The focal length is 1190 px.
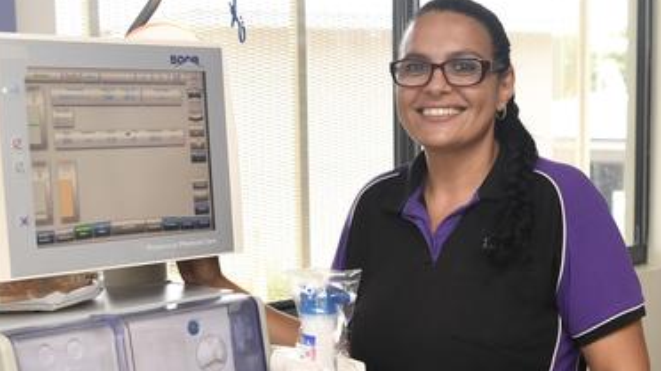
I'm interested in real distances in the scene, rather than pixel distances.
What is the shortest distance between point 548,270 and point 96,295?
0.65 meters

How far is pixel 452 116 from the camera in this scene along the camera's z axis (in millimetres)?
1719

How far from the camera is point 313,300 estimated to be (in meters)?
1.66

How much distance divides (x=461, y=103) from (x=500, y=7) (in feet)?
7.23

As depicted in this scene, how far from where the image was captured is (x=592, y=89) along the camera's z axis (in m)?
4.22

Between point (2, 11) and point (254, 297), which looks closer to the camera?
point (254, 297)

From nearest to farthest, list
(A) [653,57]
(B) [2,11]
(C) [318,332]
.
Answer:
(C) [318,332], (B) [2,11], (A) [653,57]

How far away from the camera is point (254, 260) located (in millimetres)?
3149

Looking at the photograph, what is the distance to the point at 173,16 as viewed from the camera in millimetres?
2901

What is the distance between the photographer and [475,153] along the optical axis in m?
1.79

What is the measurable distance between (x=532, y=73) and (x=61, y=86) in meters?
2.58

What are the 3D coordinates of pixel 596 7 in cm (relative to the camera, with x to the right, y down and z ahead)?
(94, -63, 421)

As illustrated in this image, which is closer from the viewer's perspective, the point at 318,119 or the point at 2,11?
the point at 2,11

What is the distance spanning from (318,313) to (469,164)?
0.34 m

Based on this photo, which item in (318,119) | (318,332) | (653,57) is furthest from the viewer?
(653,57)

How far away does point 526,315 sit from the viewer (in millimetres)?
1688

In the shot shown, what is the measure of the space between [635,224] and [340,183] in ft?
4.74

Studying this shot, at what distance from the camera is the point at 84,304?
5.53 ft

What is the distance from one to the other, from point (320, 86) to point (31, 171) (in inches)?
69.9

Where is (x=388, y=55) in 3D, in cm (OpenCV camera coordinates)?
(17, -38, 349)

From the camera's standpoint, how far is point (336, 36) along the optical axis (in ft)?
10.9

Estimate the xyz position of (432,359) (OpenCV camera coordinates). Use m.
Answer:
(0.15, 0.25, 1.69)

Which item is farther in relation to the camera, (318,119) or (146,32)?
(318,119)
